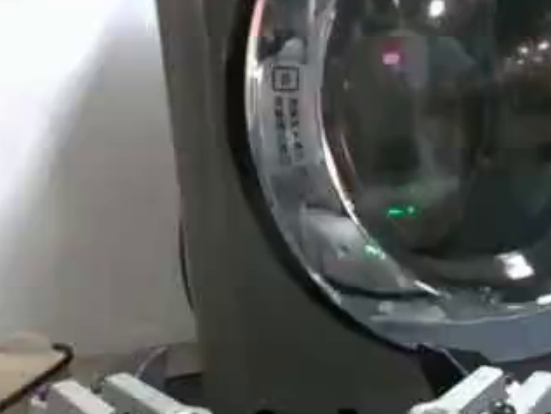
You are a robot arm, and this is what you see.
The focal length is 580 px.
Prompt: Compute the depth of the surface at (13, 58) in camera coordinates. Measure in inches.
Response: About 53.0 inches.

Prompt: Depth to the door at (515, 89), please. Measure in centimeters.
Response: About 61.4 centimeters.

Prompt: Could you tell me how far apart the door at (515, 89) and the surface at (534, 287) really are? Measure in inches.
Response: About 8.2 inches.

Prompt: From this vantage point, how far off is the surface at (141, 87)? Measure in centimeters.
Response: About 140.8 centimeters.

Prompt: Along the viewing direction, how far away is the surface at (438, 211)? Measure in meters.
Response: About 0.600 meters.

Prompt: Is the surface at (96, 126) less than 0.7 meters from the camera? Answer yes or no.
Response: No.

